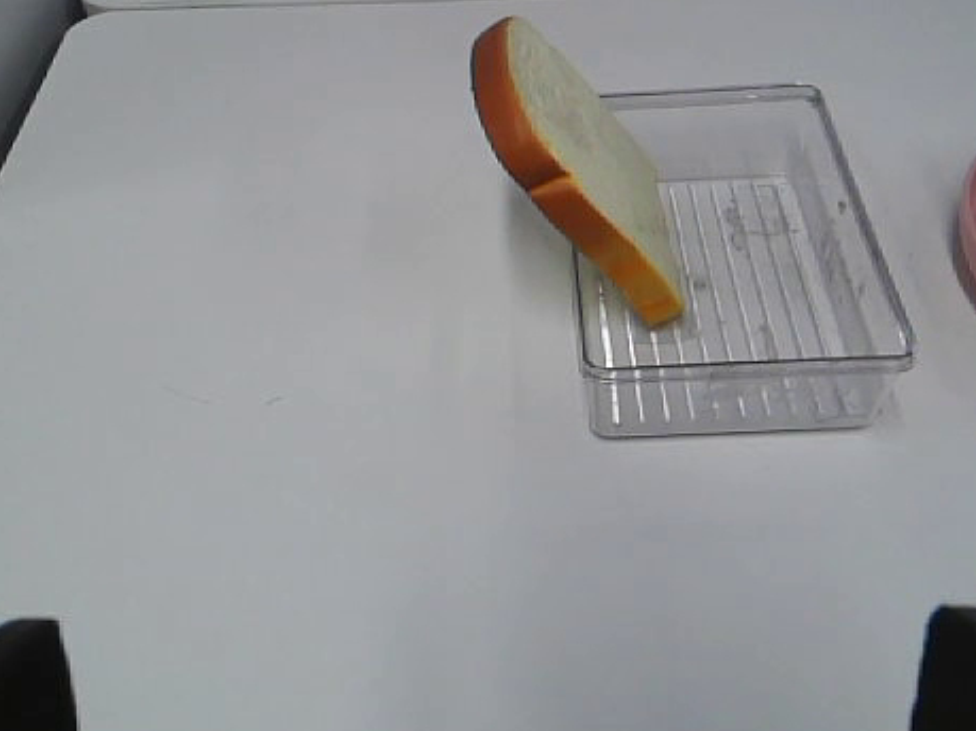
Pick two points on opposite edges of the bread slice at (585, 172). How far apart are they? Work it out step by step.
Real size ~ 14.3 cm
Edge pixels: (477, 40), (682, 290)
Size in pixels = sqrt((682 - 477)**2 + (290 - 40)**2) = 323 px
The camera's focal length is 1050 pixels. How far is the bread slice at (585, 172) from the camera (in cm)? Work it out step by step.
Depth = focal length * real size / size in pixels = 1050 * 14.3 / 323 = 46.5 cm
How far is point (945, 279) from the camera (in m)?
0.51
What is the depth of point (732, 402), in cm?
44.2
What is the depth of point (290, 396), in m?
0.48
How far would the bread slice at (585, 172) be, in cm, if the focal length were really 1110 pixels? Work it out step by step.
Depth = focal length * real size / size in pixels = 1110 * 14.3 / 323 = 49.1 cm
